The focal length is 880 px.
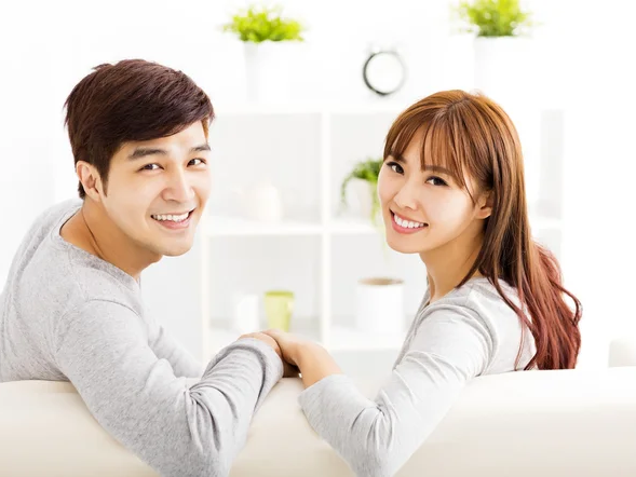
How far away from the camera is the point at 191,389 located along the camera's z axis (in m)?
1.26

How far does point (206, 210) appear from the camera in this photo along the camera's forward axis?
3.18 meters

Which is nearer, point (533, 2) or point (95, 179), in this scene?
point (95, 179)

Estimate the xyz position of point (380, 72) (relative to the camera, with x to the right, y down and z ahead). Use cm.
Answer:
(23, -62, 328)

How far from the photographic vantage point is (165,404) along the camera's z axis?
1200mm

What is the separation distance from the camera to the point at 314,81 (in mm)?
3541

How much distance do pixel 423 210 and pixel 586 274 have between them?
7.78ft

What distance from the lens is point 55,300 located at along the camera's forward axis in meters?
1.33

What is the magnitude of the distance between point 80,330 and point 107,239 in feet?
0.95

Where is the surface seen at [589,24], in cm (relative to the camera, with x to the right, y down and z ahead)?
(111, -88, 360)

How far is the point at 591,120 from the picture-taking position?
11.9ft

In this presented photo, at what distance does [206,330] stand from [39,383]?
1934mm

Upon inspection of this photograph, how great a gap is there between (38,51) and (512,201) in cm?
244

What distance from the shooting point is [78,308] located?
1297mm

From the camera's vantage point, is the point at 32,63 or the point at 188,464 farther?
the point at 32,63

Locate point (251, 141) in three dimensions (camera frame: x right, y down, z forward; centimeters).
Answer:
(-27, -39, 358)

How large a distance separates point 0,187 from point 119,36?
29.7 inches

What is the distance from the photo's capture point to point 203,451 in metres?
1.17

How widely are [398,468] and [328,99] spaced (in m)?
2.54

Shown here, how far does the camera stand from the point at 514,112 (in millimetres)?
3164

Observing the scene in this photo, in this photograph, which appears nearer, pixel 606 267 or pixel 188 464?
pixel 188 464

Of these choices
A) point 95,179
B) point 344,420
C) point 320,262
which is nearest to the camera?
point 344,420

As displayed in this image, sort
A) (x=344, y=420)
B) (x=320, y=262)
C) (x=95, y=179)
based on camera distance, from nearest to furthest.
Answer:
(x=344, y=420)
(x=95, y=179)
(x=320, y=262)
